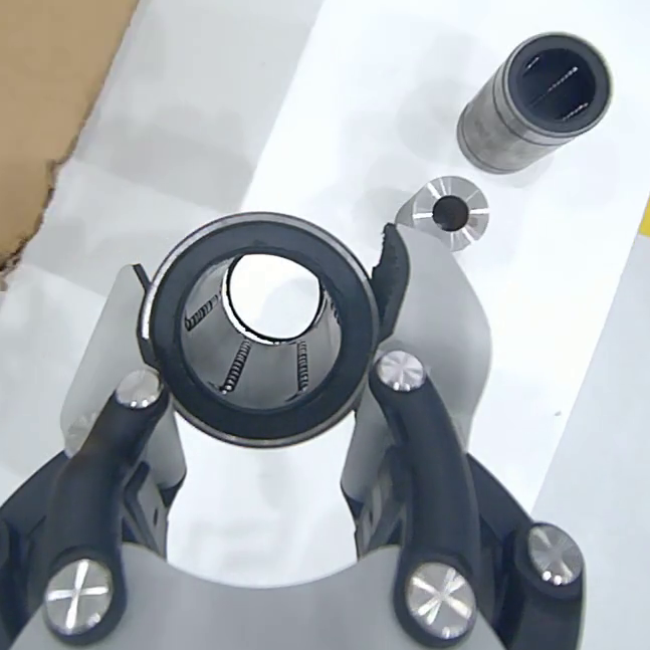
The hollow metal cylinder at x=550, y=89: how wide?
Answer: Around 1.8 inches
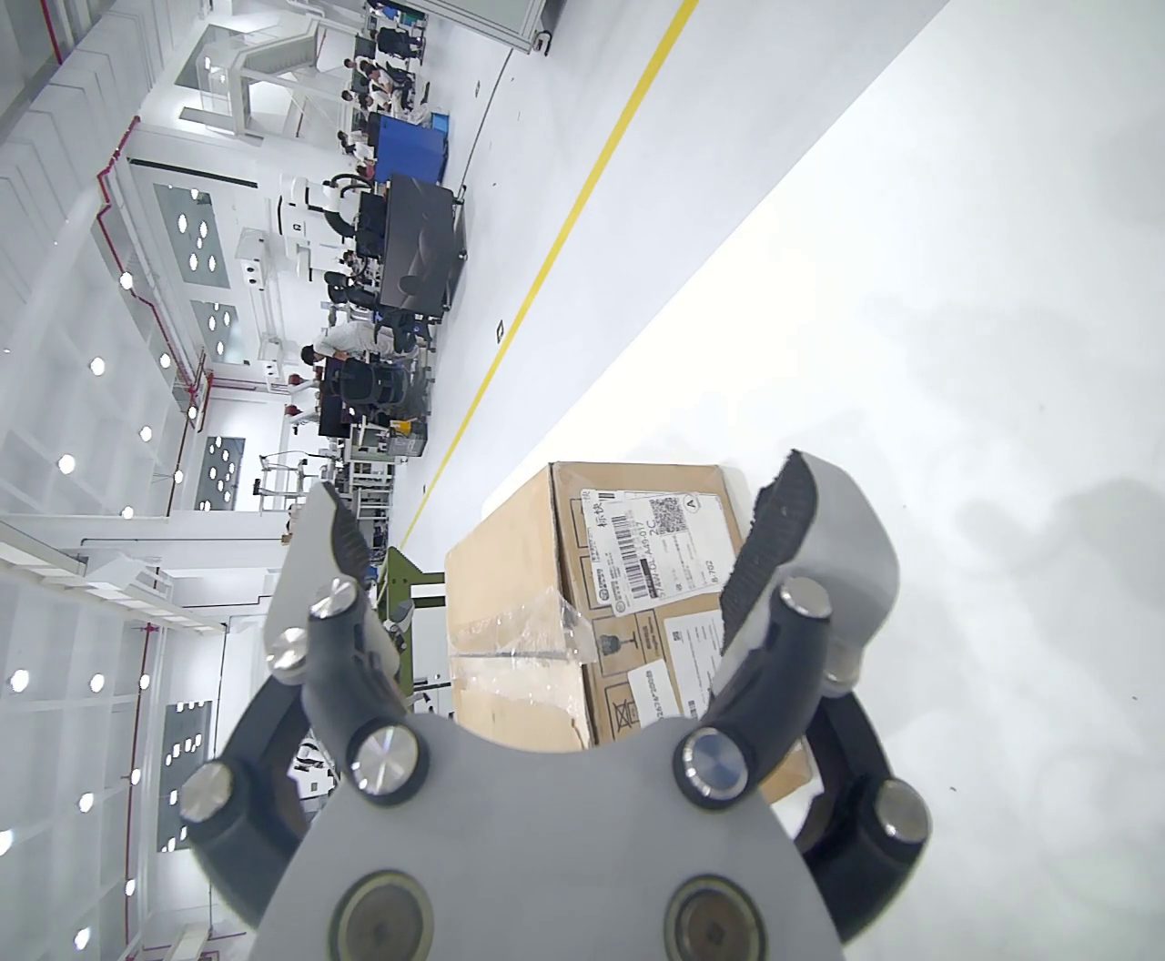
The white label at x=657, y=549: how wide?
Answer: Around 3.0 inches
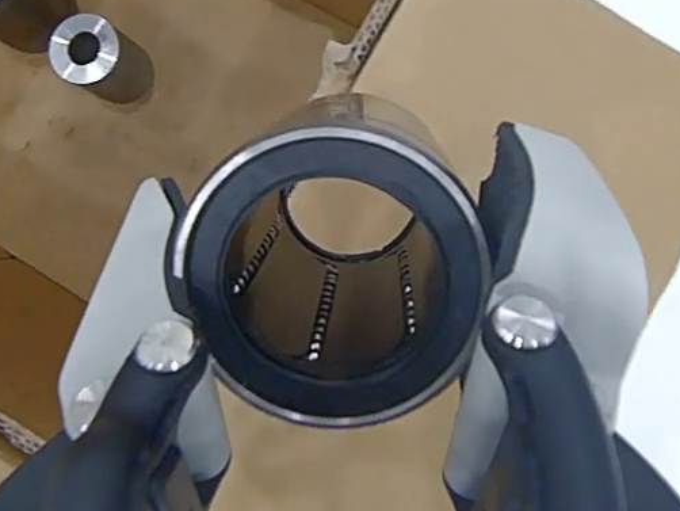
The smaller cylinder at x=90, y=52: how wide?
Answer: Around 1.3 inches
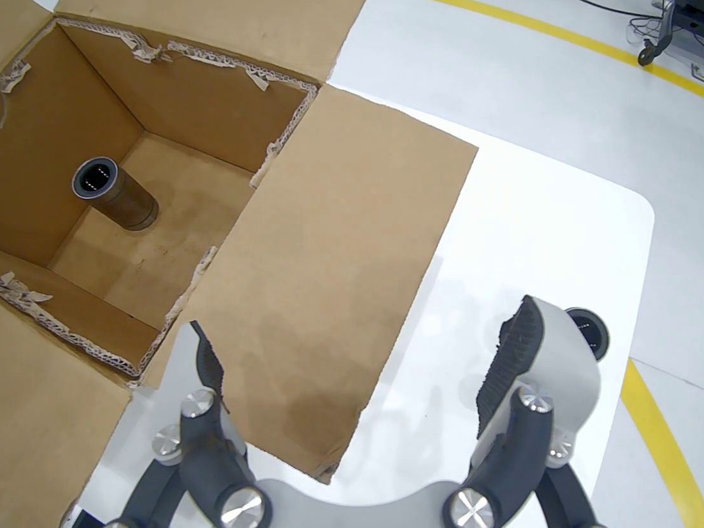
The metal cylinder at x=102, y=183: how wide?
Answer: Around 1.9 inches
